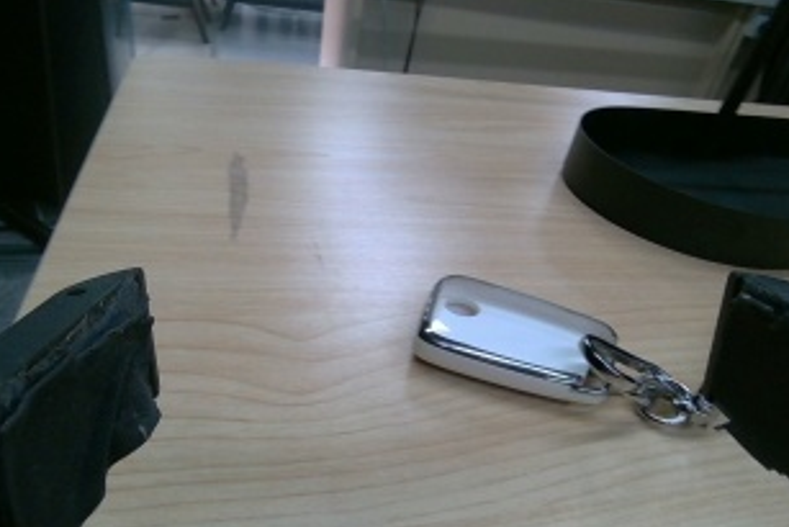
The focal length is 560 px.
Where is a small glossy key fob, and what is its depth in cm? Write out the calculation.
Position in the image: (499, 338)
Endpoints: (425, 313), (588, 362)
Size in the image = sqrt((588 - 425)^2 + (362 - 313)^2) = 170 px
Real size: about 5.6 cm
Distance = focal length * real size / size in the image = 560 * 5.6 / 170 = 18.4 cm
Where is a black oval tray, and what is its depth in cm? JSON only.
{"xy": [749, 191], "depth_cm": 37.3}
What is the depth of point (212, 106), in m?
0.364
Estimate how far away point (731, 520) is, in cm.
15.6
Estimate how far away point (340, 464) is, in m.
0.153
